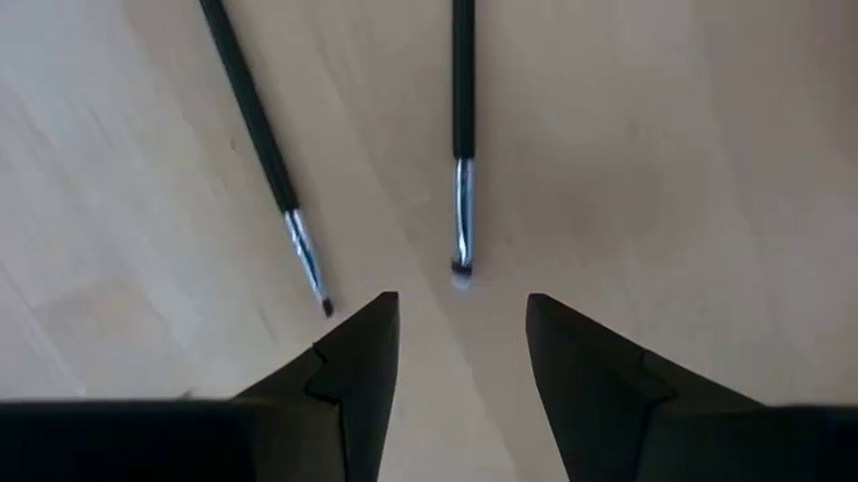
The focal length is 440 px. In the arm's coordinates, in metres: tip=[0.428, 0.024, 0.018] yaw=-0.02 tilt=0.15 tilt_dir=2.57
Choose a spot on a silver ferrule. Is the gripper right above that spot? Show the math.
Silver ferrule: at (302, 243)
Where the gripper would land: (472, 273)
Gap right in the image ≈ -0.054 m
Gap up in the image ≈ 0.008 m
Image right, in the arm's axes = (cos(yaw), sin(yaw)) = (cos(-0.02), sin(-0.02)) = (1.000, -0.020)
Image up, in the arm's axes = (-sin(yaw), cos(yaw)) = (0.020, 1.000)
Move = gap right × image right + gap up × image up = -0.054 × (1.000, -0.020) + 0.008 × (0.020, 1.000) = (-0.054, 0.009) m
New position = tip + move = (0.428, 0.024) + (-0.054, 0.009) = (0.374, 0.033) m
Distance to move = √((-0.054)² + 0.009²) = 0.055 m
Lined up (within 0.02 m)? 0.055 ≥ 0.02, so no
